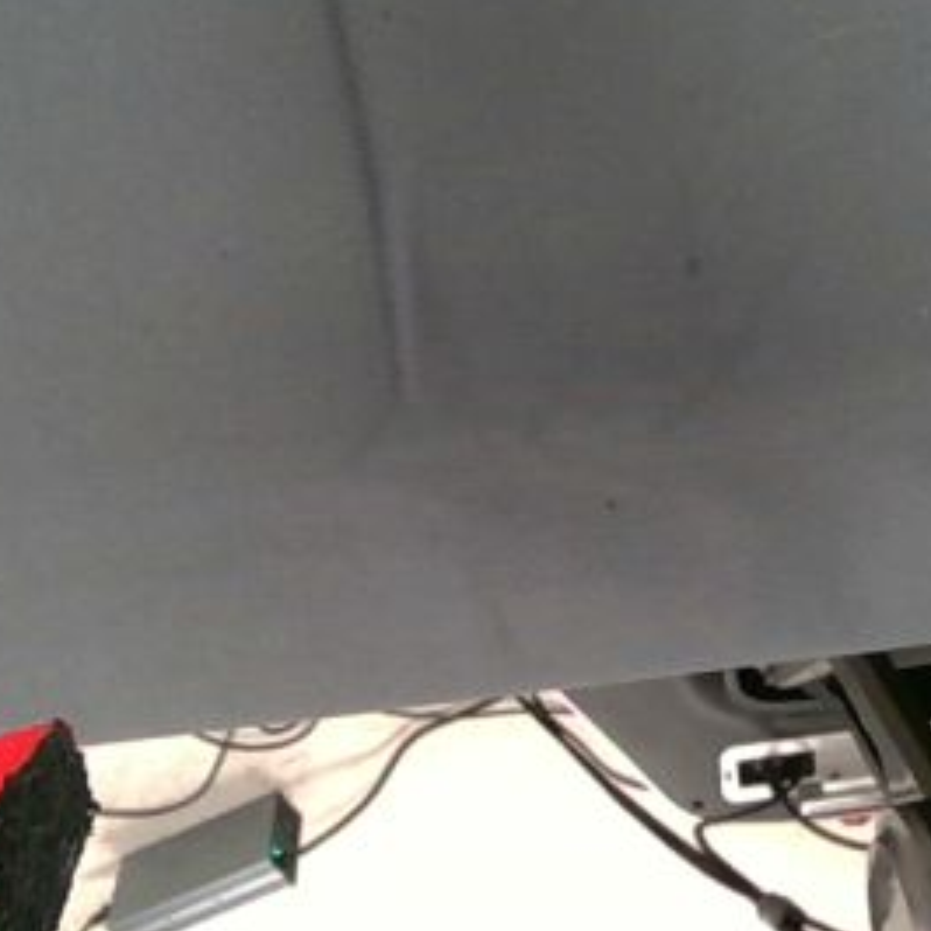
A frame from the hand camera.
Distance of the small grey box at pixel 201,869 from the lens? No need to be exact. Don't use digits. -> One hundred forty-two centimetres.
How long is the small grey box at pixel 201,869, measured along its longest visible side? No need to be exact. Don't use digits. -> Twenty-two centimetres.
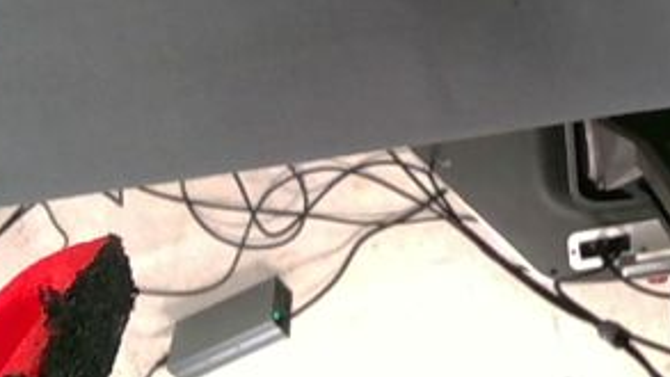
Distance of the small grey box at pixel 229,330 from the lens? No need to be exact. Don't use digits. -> One hundred forty-two centimetres.
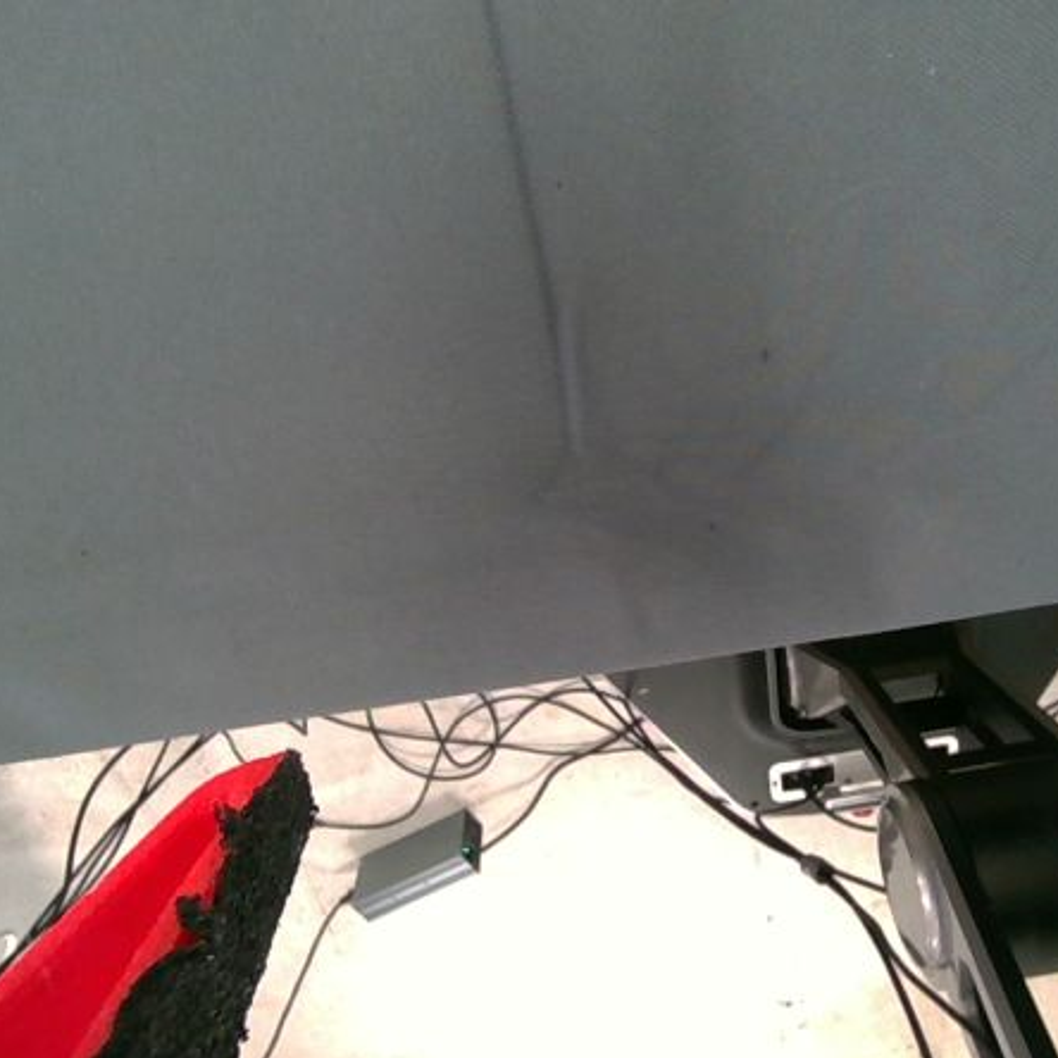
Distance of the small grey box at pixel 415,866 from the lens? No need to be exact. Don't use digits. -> One hundred forty-one centimetres.
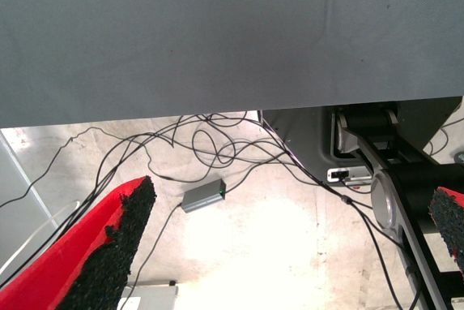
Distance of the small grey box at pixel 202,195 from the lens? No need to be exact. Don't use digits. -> One hundred forty-four centimetres.
